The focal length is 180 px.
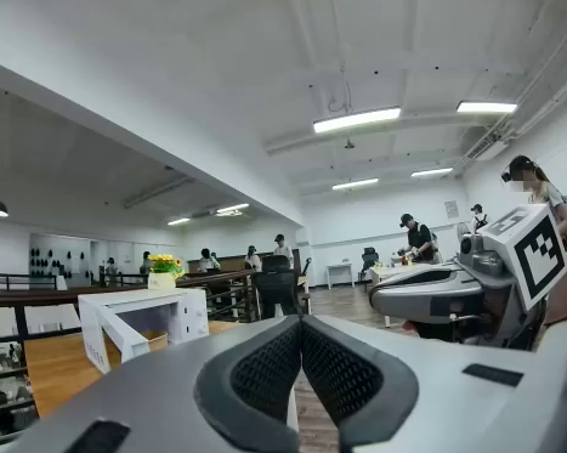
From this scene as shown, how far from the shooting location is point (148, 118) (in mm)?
1288

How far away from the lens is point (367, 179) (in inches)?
185.90

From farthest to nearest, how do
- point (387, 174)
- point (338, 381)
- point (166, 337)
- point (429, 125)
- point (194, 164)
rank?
point (387, 174)
point (429, 125)
point (194, 164)
point (166, 337)
point (338, 381)

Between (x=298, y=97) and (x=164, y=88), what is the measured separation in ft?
6.38

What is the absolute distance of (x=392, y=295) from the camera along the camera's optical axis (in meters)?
0.14

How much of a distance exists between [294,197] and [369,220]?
8.124 feet

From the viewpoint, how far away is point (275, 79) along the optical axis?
2208 mm

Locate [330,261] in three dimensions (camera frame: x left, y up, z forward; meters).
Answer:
(-1.468, -1.109, 5.520)

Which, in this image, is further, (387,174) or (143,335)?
(387,174)

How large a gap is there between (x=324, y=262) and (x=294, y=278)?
378.5cm

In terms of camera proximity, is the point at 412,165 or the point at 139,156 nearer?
the point at 139,156

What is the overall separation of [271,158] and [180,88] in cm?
244.0

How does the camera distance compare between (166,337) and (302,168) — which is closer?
(166,337)

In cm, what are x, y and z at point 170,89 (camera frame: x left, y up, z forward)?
(118.3, 139.1, 147.8)

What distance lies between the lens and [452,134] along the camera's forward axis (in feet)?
10.06

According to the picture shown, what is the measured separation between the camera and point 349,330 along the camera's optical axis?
0.264 ft

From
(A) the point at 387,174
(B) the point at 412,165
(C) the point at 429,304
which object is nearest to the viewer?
(C) the point at 429,304

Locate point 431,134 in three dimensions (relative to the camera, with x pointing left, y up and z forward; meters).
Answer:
(-3.370, 2.166, 3.177)

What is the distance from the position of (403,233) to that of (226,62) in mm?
5994

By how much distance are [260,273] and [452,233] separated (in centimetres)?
625.2

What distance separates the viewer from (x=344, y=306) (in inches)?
138.89

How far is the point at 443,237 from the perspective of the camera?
4617 mm

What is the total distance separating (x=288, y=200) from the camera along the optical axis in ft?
15.11
